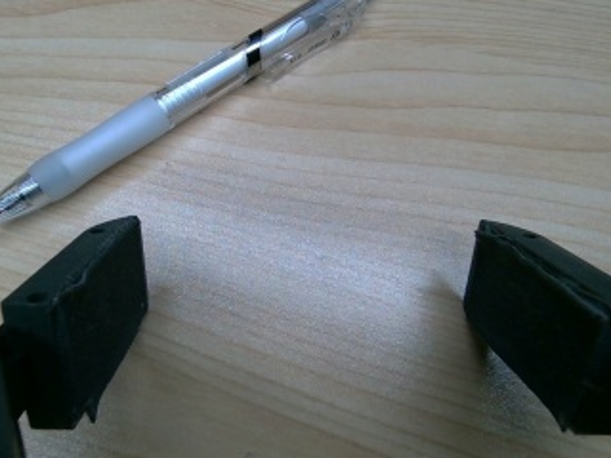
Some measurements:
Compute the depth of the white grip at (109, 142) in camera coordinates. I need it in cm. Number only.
10.9
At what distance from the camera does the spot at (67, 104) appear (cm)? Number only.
12.5
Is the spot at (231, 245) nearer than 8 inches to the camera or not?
yes
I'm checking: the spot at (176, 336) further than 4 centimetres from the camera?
yes
